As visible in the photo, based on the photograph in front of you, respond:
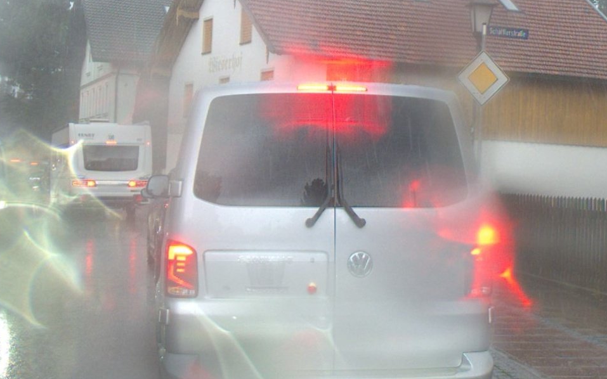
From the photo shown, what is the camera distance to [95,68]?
208 feet

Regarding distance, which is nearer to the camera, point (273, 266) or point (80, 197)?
point (273, 266)

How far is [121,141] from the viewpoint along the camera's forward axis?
28.3 metres

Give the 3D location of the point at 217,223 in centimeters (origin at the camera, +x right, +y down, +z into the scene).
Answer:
(-44, 16, 524)

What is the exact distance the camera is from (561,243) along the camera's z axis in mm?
12853

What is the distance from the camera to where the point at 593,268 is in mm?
11992

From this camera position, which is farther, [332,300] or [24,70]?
[24,70]

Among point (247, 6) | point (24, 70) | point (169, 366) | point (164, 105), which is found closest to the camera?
point (169, 366)

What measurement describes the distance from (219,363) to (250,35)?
30.7m

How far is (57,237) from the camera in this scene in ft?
90.5

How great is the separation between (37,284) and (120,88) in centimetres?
4470

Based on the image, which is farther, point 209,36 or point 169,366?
point 209,36

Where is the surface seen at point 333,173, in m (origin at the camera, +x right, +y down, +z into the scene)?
(0.16, -0.08, 5.28)

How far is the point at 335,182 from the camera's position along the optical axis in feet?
17.2

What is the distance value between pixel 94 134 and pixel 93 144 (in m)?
0.27

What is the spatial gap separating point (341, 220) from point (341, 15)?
97.5ft

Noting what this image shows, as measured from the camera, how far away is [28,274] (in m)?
14.2

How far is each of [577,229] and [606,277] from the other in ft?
3.22

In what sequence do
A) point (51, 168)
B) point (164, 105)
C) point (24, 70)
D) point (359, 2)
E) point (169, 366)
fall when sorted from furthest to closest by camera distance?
point (24, 70), point (164, 105), point (359, 2), point (51, 168), point (169, 366)

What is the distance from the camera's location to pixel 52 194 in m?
32.5

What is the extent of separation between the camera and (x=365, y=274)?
5.27 metres

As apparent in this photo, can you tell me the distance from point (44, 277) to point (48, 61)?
63480mm

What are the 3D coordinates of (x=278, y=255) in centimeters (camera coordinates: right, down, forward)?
(-13, 32, 524)
